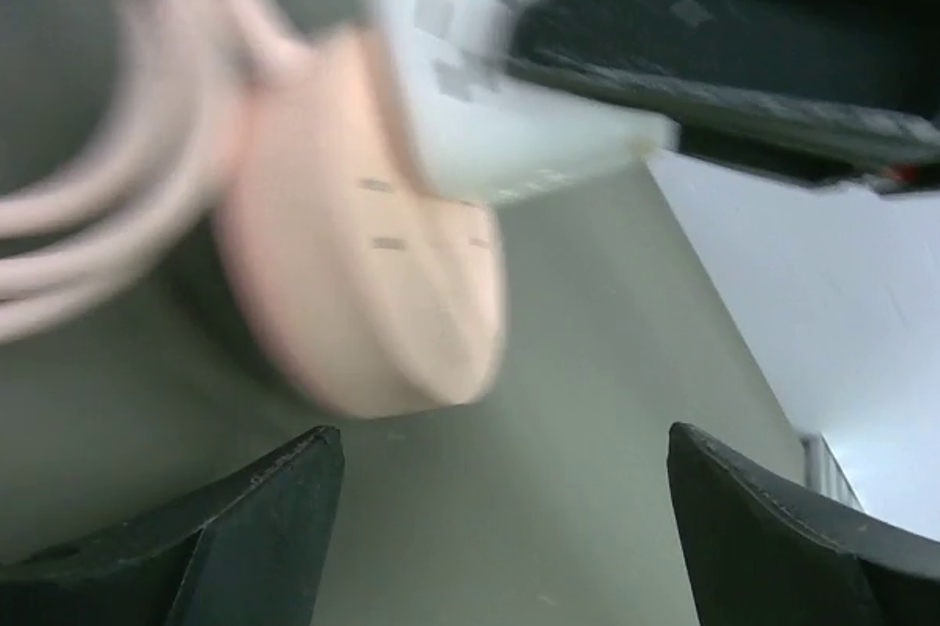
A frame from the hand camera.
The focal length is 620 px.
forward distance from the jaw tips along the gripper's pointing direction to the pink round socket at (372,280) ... 1.3 centimetres
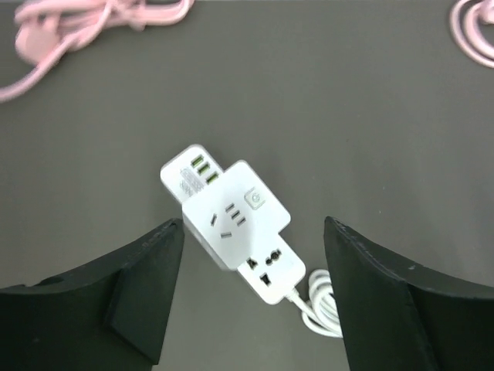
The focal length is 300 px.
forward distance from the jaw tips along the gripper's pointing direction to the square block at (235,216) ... 7.4 centimetres
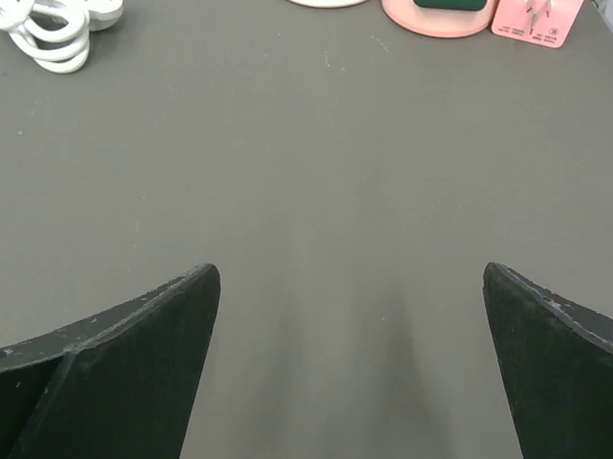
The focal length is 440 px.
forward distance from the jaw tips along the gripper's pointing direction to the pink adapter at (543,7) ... 26.6 centimetres
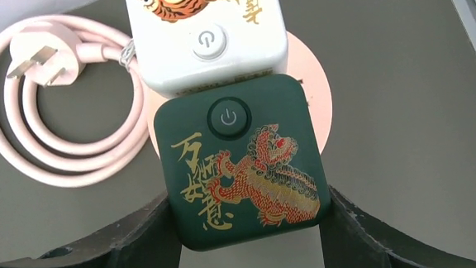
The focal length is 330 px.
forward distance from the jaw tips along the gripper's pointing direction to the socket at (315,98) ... 5.1 centimetres
